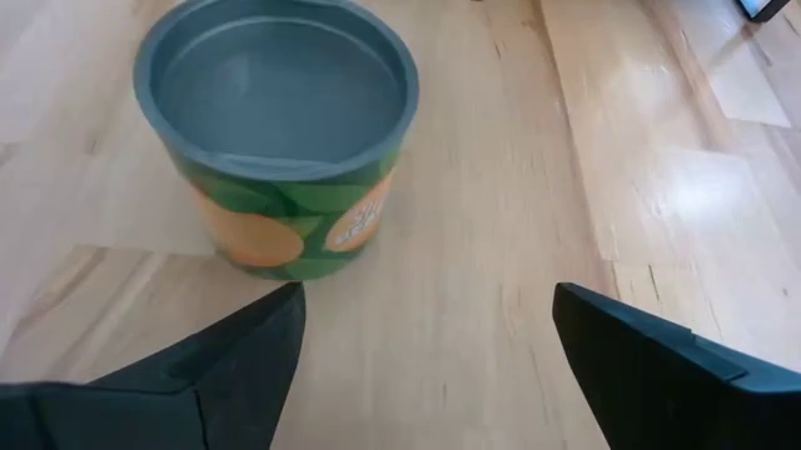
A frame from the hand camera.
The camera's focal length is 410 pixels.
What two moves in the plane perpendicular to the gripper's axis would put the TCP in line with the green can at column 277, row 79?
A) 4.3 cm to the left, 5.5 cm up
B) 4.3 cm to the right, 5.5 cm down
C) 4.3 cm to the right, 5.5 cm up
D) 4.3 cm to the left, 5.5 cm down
A) 4.3 cm to the left, 5.5 cm up
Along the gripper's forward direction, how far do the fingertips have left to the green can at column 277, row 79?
2.1 cm.
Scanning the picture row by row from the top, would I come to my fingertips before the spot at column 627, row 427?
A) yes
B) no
A) yes
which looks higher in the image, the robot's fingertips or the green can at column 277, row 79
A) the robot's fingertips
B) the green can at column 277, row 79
B) the green can at column 277, row 79
